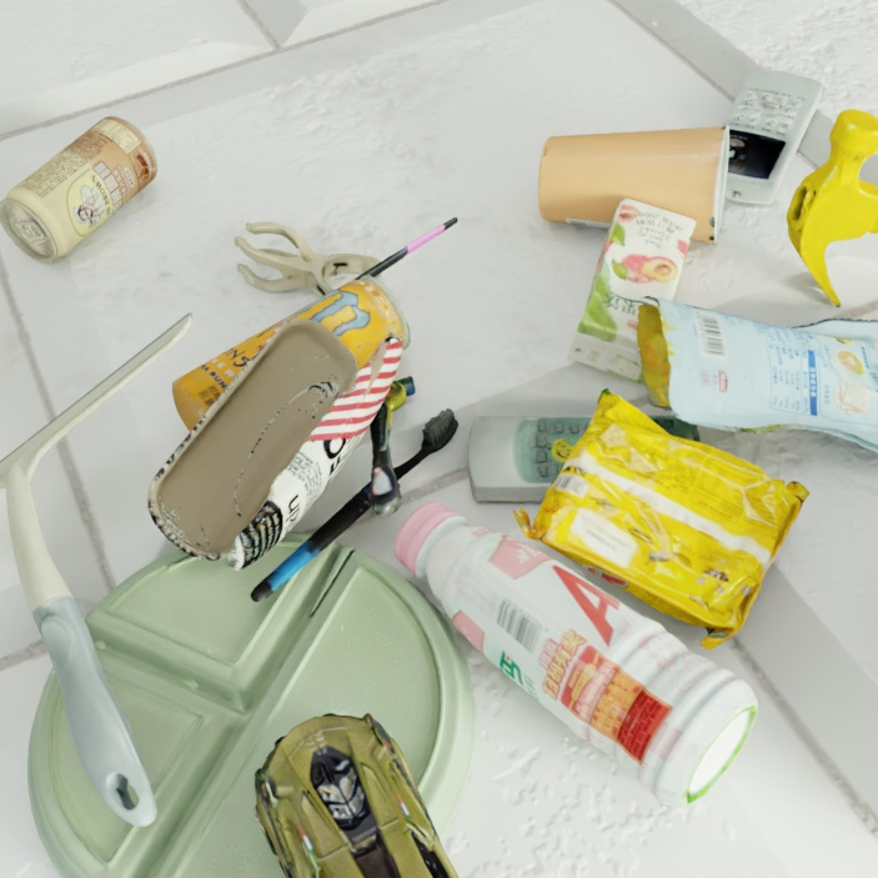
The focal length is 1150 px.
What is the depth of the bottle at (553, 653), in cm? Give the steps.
Opposite edges: (397, 532), (733, 761)
Physical size ≈ 20.3 cm
Size in the image = √((733 − 397)² + (761 − 532)²) = 407 px
Depth = focal length × physical size ÷ size in the image = 1150 × 20.3 ÷ 407 = 57.4 cm
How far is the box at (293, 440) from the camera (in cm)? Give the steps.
Opposite edges: (393, 336), (206, 559)
Physical size ≈ 16.0 cm
Size in the image = √((393 − 206)² + (559 − 336)²) = 291 px
Depth = focal length × physical size ÷ size in the image = 1150 × 16.0 ÷ 291 = 63.2 cm
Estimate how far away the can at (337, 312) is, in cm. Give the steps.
Opposite edges: (182, 421), (394, 302)
Physical size ≈ 15.0 cm
Size in the image = √((394 − 182)² + (421 − 302)²) = 243 px
Depth = focal length × physical size ÷ size in the image = 1150 × 15.0 ÷ 243 = 71.0 cm
